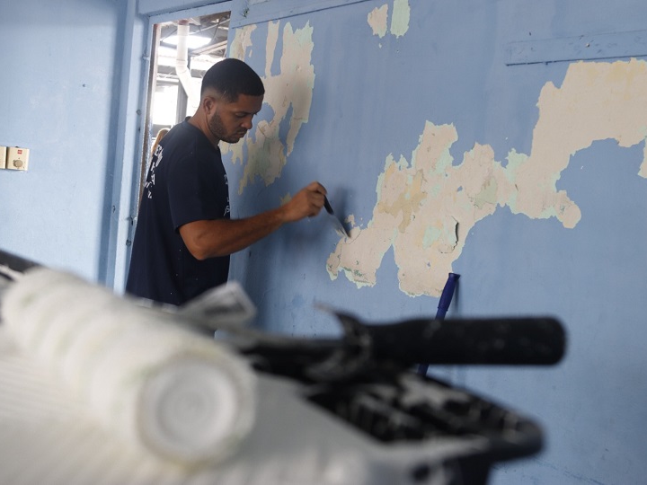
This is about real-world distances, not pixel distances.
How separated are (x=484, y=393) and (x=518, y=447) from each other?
58.5 inches

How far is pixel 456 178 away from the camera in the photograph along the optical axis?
2092 mm

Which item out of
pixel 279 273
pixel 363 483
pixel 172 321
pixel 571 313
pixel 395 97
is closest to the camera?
pixel 363 483

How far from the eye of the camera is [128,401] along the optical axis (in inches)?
21.9

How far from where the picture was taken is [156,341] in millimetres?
583

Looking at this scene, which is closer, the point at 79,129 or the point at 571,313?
the point at 571,313

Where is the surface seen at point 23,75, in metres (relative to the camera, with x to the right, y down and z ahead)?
(-1.48, -0.82, 3.56)

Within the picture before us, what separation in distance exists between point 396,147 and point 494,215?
1.46ft

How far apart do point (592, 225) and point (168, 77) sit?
17.3 feet

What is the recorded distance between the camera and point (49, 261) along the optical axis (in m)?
3.81

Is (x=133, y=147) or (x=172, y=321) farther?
(x=133, y=147)

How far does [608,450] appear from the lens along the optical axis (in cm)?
174

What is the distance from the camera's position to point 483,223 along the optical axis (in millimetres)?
2023

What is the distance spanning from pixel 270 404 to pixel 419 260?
1.55m

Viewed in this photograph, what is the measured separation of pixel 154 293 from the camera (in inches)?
98.3

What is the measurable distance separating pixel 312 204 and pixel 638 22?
1123 mm

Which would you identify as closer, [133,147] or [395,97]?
[395,97]

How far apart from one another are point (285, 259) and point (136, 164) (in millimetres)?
1516

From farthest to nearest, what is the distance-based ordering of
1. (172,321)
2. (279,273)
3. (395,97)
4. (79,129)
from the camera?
(79,129) → (279,273) → (395,97) → (172,321)

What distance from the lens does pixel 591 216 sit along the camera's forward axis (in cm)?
178

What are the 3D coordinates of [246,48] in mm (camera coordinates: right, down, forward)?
(-319, -808, 2983)

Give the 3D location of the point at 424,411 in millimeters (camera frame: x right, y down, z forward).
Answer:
(92, 155, 654)

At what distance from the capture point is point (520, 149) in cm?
194
